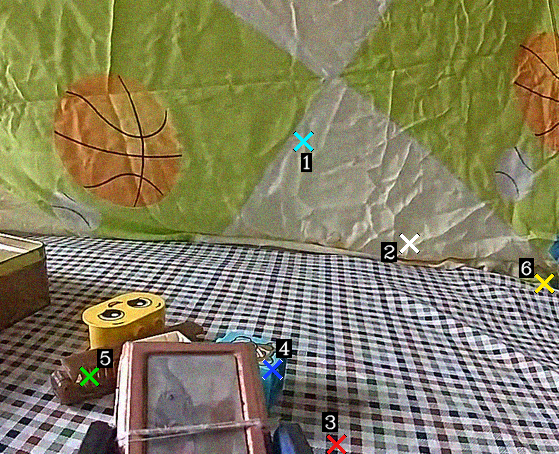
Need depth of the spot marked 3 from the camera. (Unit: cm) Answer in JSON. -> {"value_cm": 20.2}
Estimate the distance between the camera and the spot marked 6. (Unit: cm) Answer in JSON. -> {"value_cm": 50.6}
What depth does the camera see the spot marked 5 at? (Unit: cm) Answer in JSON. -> {"value_cm": 20.8}
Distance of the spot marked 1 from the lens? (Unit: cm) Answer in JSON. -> {"value_cm": 47.8}
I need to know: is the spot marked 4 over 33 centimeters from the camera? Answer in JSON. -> {"value": false}
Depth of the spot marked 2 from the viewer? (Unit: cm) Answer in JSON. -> {"value_cm": 50.9}
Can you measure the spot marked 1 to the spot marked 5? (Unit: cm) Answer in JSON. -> {"value_cm": 34.8}
